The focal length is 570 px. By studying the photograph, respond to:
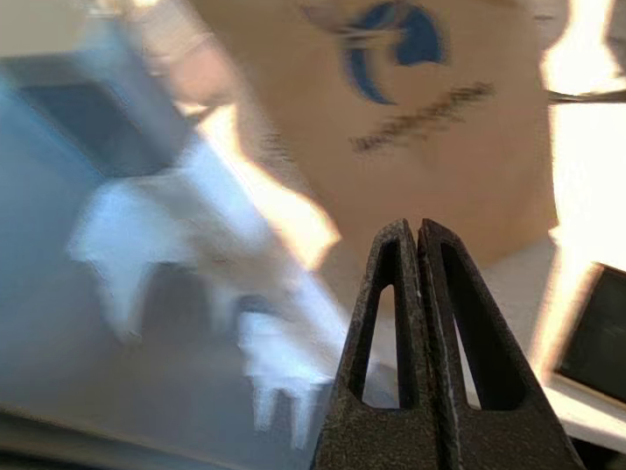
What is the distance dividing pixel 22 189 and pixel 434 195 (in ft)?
0.76

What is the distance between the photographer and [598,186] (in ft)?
1.26

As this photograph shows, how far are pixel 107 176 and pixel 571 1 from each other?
0.48 m

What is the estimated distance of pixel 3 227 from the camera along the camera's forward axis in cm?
9.6

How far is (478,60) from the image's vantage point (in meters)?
0.26

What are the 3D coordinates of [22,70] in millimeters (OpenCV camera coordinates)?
(-43, -24, 89)

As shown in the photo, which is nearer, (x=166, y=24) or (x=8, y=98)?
(x=8, y=98)

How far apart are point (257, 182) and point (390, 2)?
0.738 ft

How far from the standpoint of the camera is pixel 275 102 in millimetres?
260

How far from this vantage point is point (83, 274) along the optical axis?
11.1 centimetres

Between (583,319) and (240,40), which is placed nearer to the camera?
(240,40)

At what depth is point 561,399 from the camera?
1.063ft

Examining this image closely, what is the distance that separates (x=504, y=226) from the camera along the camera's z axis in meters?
0.34

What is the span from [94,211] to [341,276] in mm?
294

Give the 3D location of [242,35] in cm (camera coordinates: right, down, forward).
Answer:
(-2.9, -8.3, 24.2)

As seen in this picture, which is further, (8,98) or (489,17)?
(489,17)

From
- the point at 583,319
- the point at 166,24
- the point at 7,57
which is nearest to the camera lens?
the point at 7,57

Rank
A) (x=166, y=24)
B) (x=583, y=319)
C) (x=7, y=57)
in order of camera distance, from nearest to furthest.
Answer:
(x=7, y=57) < (x=583, y=319) < (x=166, y=24)

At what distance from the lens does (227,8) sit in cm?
23.4

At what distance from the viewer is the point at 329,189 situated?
285 mm

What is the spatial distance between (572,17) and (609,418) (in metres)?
0.33

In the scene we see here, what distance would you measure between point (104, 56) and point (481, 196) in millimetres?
259

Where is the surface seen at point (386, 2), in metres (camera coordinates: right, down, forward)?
(0.032, -0.099, 0.241)
